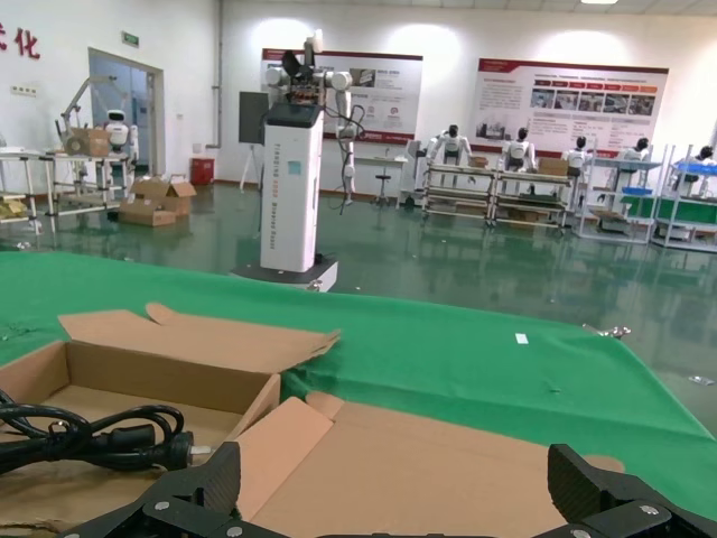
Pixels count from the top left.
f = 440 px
depth from camera for point column 61, row 35
In feet, please. Leave out the unit.
15.4
Depth reading at point column 132, row 207? In feet, please. Leave out the unit.
15.4
Which has more distance from the camera: point column 225, row 148 or point column 491, row 49?
point column 225, row 148
